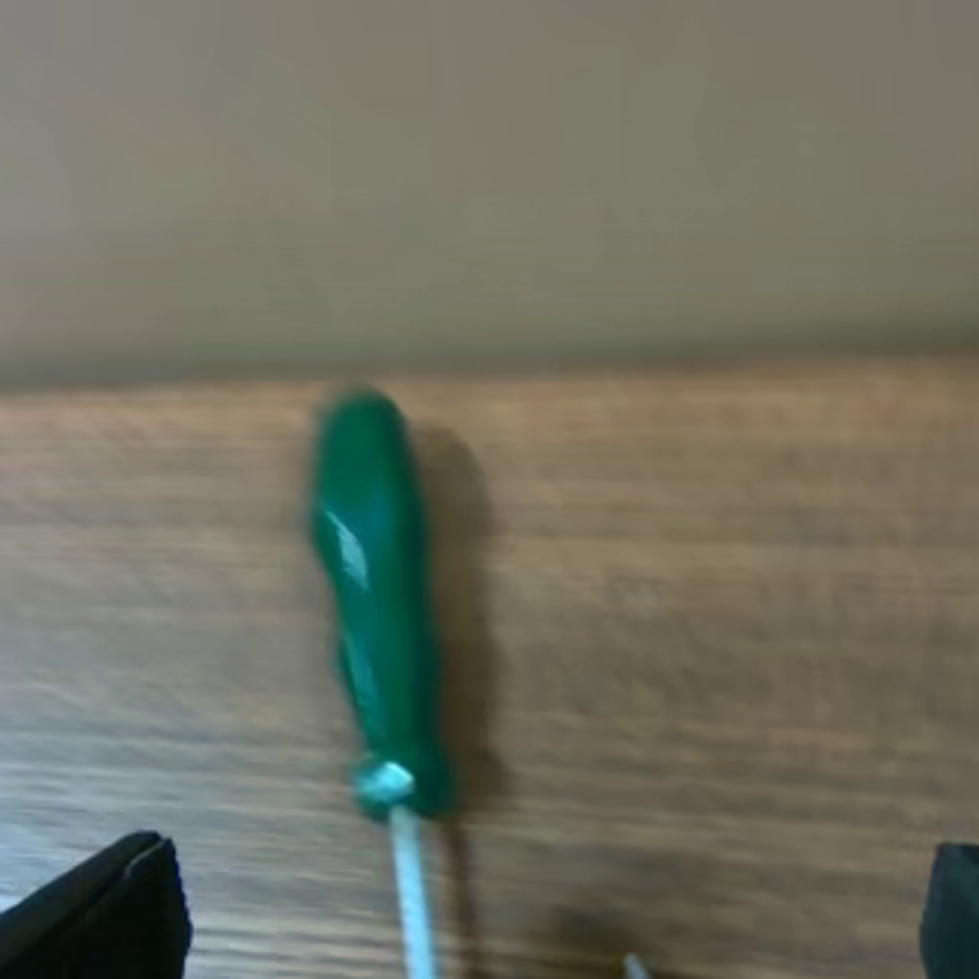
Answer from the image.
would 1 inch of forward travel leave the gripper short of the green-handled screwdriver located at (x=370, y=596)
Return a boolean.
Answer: True
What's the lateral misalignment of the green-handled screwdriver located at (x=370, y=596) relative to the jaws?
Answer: 0.029 metres left
